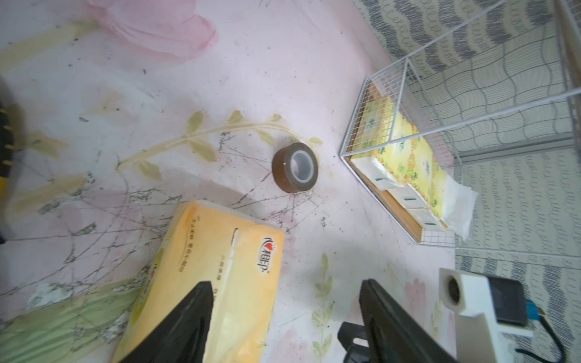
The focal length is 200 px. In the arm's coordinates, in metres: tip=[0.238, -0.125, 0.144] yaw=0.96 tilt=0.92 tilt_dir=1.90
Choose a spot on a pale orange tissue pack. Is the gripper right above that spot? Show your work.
Pale orange tissue pack: pixel (221, 247)
Going straight down, the gripper lands at: (224, 267)
Error right in the picture ≈ -0.002 m
Error up in the picture ≈ 0.013 m
Picture right, in the arm's axes = (cos(yaw), sin(yaw)) = (cos(0.96), sin(0.96)) = (0.574, 0.819)
Picture up, in the arm's axes = (-sin(yaw), cos(yaw)) = (-0.819, 0.574)
Move = error right × picture right + error up × picture up = -0.002 × (0.574, 0.819) + 0.013 × (-0.819, 0.574) = (-0.012, 0.006) m
New position = tip + move = (0.238, -0.125) + (-0.012, 0.006) = (0.226, -0.119) m
Length of the move = √((-0.012)² + 0.006²) = 0.013 m
Lined up (within 0.02 m)? 0.013 < 0.02, so yes
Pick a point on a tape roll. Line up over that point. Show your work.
Tape roll: pixel (295, 167)
Going straight down, the gripper lands at: (224, 267)
Error right in the picture ≈ 0.089 m
Error up in the picture ≈ 0.094 m
Picture right, in the arm's axes = (cos(yaw), sin(yaw)) = (cos(0.96), sin(0.96)) = (0.574, 0.819)
Picture up, in the arm's axes = (-sin(yaw), cos(yaw)) = (-0.819, 0.574)
Move = error right × picture right + error up × picture up = 0.089 × (0.574, 0.819) + 0.094 × (-0.819, 0.574) = (-0.026, 0.127) m
New position = tip + move = (0.238, -0.125) + (-0.026, 0.127) = (0.212, 0.002) m
Length of the move = √((-0.026)² + 0.127²) = 0.130 m
Lined up to begin with (within 0.02 m)? 0.130 ≥ 0.02, so no
